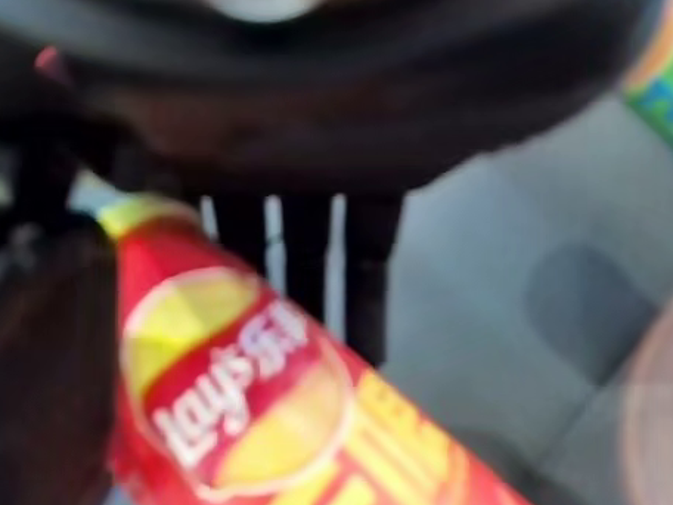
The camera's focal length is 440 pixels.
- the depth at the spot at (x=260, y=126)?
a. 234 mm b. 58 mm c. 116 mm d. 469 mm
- b. 58 mm
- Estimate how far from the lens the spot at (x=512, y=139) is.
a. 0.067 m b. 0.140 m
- a. 0.067 m
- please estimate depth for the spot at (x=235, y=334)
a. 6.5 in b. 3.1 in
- b. 3.1 in
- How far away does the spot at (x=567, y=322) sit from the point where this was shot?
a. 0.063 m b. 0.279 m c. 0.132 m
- b. 0.279 m
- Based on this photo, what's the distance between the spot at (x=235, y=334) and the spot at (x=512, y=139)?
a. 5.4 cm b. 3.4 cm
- a. 5.4 cm
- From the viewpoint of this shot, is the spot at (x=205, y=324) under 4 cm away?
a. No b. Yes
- a. No
